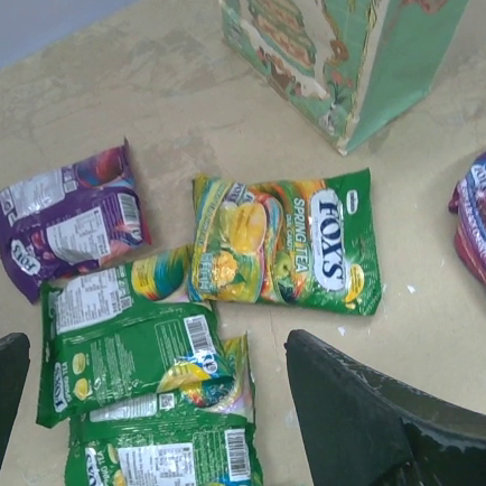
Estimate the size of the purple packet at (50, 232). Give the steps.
Physical span ~ 15.0 cm
Endpoints: (0, 252), (138, 198)
Apparent span = sqrt((138 - 0)**2 + (252 - 198)**2) = 148 px
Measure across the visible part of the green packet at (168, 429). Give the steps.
Physical span ~ 15.5 cm
Endpoints: (70, 438), (253, 422)
Apparent span = sqrt((253 - 70)**2 + (438 - 422)**2) = 184 px
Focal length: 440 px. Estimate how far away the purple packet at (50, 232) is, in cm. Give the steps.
Distance from the camera = focal length * physical span / apparent span = 440 * 15.0 / 148 = 44.6 cm
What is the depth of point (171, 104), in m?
0.486
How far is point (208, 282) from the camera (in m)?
0.375
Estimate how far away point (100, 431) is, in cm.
35.2
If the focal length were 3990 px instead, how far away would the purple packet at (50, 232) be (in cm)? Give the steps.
Distance from the camera = focal length * physical span / apparent span = 3990 * 15.0 / 148 = 404.4 cm
